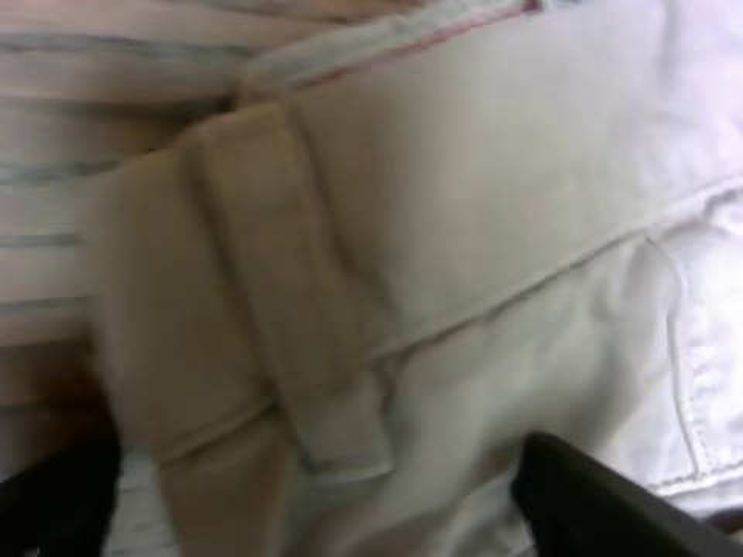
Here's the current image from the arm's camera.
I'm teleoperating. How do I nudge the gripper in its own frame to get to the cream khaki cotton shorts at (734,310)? 7.4 cm right, then 2.9 cm up, then 0.6 cm forward
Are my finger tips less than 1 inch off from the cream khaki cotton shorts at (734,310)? no
